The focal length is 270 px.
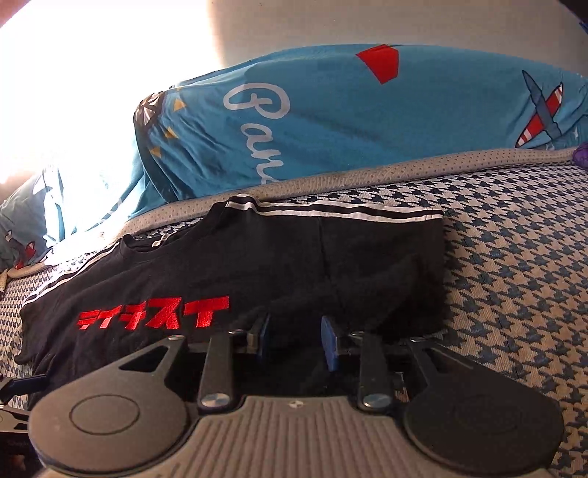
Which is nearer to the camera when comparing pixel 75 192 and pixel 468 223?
pixel 468 223

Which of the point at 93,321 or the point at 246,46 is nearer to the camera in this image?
the point at 93,321

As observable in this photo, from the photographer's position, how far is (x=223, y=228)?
0.305m

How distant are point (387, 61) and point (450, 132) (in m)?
0.130

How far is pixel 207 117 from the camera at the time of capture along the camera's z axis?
0.318 m

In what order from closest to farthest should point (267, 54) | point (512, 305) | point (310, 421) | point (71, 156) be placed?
point (310, 421)
point (512, 305)
point (267, 54)
point (71, 156)

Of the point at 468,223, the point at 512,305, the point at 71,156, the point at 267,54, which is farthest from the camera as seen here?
the point at 71,156

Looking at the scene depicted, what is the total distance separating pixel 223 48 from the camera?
12.84 inches

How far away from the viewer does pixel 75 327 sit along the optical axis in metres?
0.254

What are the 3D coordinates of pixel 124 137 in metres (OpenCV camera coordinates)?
(-0.258, -0.178, 0.327)

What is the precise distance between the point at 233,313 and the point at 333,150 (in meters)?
0.238

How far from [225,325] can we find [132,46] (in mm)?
465

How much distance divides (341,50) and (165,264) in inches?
13.78

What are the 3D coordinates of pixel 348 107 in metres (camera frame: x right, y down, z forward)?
(0.068, -0.189, 0.310)

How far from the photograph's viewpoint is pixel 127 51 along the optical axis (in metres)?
0.298

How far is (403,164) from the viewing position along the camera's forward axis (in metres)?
0.320

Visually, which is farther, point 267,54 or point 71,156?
point 71,156

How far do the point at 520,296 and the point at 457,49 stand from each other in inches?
14.24

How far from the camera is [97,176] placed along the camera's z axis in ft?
1.155

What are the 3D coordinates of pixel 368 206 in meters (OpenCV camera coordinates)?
(0.077, -0.052, 0.280)

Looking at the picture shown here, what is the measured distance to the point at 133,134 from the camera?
326mm

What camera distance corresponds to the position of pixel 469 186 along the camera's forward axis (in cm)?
28.3

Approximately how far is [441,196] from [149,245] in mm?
367
